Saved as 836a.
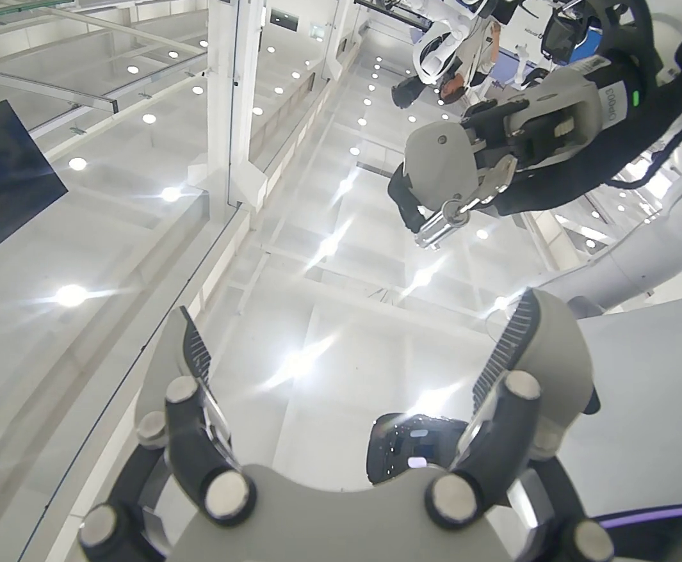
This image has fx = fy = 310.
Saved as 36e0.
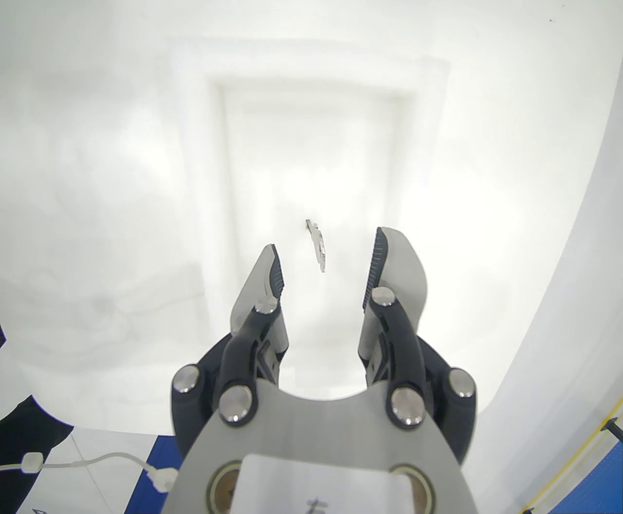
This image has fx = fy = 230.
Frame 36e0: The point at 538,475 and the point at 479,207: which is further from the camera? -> The point at 538,475 is further.
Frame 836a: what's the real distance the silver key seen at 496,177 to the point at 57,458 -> 17 ft
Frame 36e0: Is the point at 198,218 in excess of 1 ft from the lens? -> no
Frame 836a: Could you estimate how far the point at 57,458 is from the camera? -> Estimated at 11 ft.
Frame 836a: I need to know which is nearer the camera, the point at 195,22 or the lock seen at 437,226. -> That's the lock seen at 437,226.
